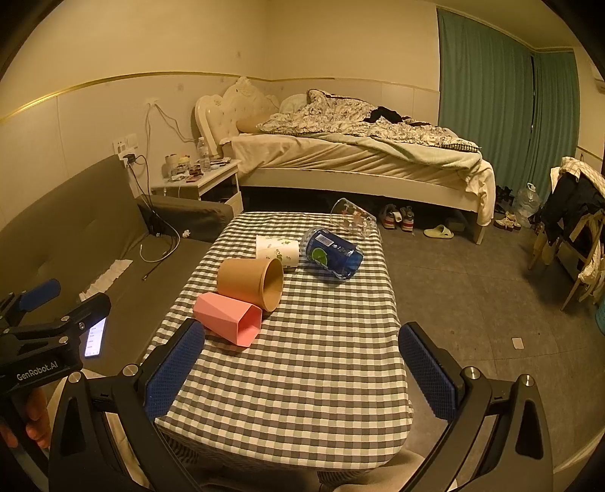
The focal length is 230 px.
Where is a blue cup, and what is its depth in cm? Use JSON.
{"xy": [333, 255], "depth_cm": 41.2}
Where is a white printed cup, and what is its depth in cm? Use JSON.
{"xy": [277, 249], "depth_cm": 42.8}
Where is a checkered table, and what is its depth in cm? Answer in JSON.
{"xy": [321, 379], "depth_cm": 27.9}
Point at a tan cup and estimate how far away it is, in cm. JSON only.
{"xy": [252, 282], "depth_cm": 33.5}
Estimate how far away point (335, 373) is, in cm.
28.4
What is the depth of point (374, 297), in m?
0.393
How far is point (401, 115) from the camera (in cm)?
181.2
